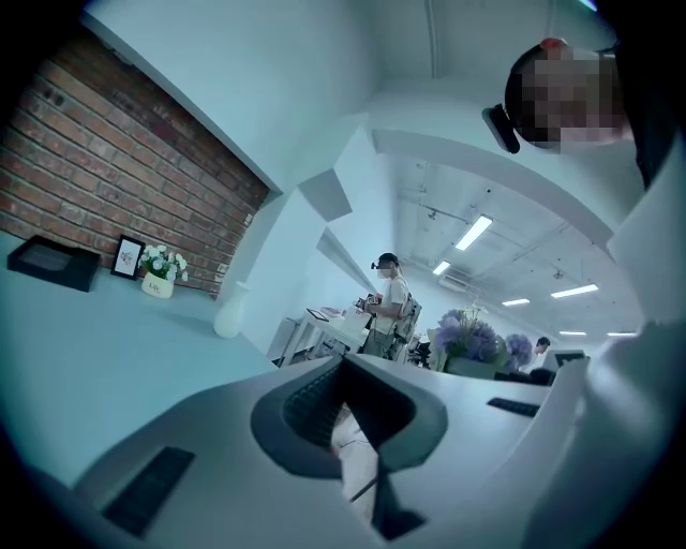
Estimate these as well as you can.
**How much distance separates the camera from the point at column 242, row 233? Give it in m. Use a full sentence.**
From the lens, the point at column 242, row 233 is about 0.83 metres away.

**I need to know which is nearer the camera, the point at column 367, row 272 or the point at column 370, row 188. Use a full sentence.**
Of the point at column 367, row 272 and the point at column 370, row 188, nearest the camera position is the point at column 370, row 188.

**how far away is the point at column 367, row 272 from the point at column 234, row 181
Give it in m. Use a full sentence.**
The real-world distance between the point at column 234, row 181 and the point at column 367, row 272 is approximately 2.42 metres.

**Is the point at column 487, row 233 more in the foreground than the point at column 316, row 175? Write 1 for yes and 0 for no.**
0

